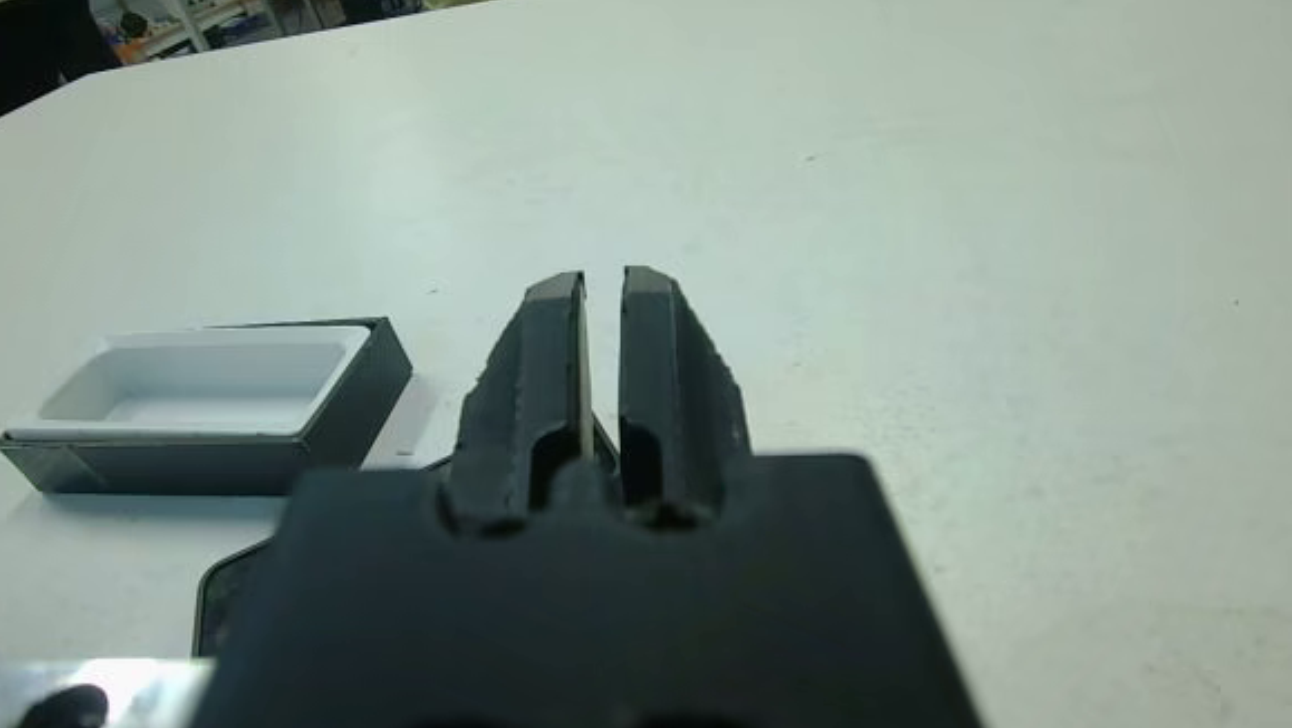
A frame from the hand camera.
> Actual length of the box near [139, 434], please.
10.4 cm
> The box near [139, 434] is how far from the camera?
16.6 cm
